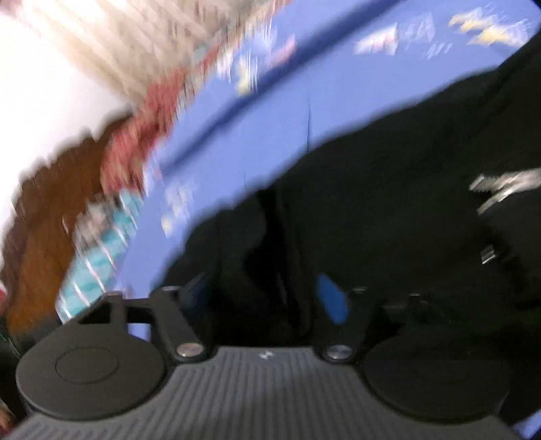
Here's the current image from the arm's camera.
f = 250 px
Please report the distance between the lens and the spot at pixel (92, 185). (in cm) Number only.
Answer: 102.6
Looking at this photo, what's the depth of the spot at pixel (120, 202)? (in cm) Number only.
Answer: 81.9
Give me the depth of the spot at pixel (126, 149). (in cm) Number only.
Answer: 91.7
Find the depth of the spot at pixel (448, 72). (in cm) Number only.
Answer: 16.6
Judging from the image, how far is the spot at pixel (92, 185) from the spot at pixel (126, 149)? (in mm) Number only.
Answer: 326
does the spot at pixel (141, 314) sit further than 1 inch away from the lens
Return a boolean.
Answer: true
